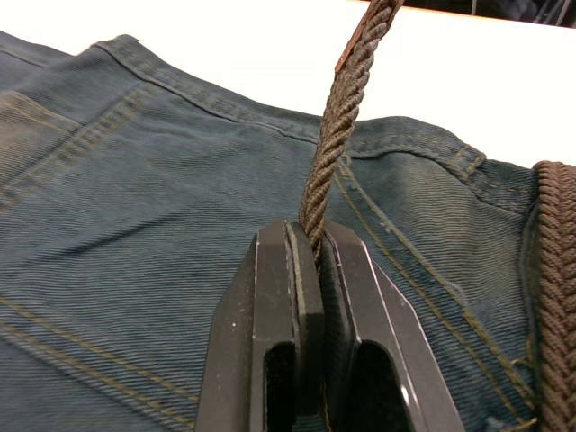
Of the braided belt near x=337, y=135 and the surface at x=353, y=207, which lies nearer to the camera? the braided belt near x=337, y=135
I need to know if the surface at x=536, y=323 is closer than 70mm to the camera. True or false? false
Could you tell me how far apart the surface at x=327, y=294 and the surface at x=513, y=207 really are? 122mm
